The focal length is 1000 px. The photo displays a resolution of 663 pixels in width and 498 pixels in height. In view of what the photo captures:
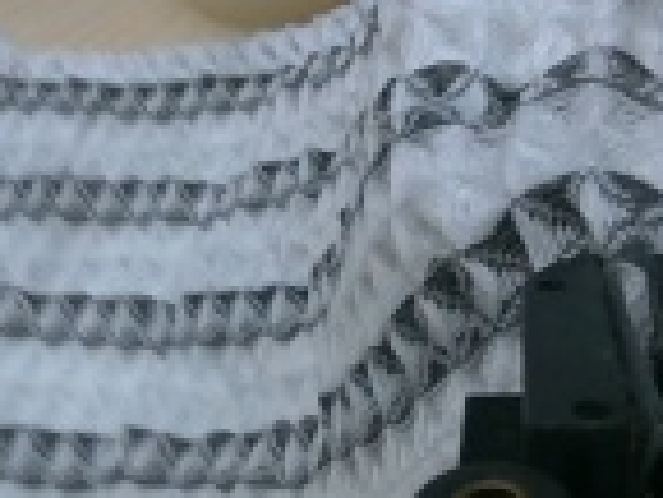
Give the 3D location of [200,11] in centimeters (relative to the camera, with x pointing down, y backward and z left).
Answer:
(-7.4, -32.8, 3.9)

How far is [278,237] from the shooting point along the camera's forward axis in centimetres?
25.9

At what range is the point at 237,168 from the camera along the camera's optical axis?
28.0 cm

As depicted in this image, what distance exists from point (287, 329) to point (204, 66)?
10.4 centimetres

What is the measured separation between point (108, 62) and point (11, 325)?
0.094 m

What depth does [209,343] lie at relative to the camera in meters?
0.246

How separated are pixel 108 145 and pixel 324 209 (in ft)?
0.243

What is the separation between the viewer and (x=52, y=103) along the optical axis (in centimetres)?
31.3

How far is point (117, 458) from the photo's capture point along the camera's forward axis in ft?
0.766

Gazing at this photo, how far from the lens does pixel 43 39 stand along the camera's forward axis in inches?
13.13

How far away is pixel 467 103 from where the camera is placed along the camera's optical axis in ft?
0.436

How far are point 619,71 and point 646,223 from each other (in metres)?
0.029

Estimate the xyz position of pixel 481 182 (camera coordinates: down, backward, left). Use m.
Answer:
(-0.008, -0.121, -0.018)

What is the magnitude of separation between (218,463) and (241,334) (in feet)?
0.106

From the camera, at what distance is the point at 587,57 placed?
129 mm

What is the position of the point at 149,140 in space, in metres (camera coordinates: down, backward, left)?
(-0.030, -0.295, 0.048)

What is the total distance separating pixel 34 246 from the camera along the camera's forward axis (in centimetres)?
28.1
